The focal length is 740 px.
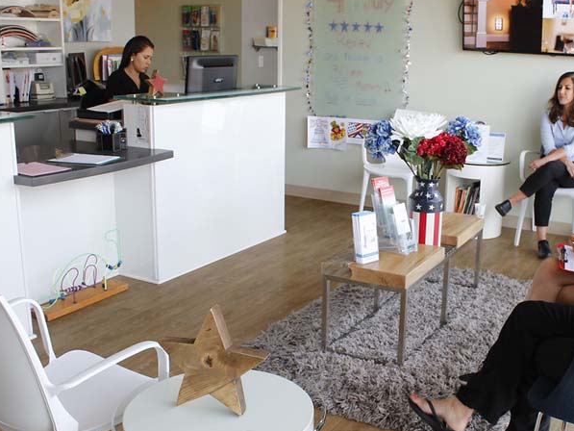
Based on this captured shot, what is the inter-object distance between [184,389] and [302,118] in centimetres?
499

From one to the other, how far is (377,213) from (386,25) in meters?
3.04

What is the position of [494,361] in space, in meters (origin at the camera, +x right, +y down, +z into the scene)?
(0.70, 0.49, 2.44)

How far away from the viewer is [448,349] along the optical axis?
3439 mm

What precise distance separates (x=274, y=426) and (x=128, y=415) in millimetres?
368

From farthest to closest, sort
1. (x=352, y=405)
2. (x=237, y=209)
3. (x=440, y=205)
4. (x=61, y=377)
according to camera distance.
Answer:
(x=237, y=209), (x=440, y=205), (x=352, y=405), (x=61, y=377)

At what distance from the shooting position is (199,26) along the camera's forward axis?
8.42 m

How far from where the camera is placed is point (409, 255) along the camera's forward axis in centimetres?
336

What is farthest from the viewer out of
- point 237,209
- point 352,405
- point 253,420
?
point 237,209

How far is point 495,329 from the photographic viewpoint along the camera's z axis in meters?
3.69

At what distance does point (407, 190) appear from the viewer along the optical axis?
589 centimetres

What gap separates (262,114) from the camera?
5072 millimetres

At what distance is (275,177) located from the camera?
209 inches

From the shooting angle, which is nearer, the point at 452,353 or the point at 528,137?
the point at 452,353

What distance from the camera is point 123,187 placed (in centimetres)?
435

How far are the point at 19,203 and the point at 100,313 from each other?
79 cm

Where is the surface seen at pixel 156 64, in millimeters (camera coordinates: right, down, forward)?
(-1554, -1790, 8862)

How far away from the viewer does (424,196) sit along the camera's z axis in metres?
3.53

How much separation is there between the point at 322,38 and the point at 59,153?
3002mm

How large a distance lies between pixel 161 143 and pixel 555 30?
10.1ft

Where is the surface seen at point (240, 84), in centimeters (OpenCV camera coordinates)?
(-50, -143, 810)

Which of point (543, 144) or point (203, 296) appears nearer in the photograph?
point (203, 296)

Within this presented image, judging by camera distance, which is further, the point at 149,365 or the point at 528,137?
the point at 528,137
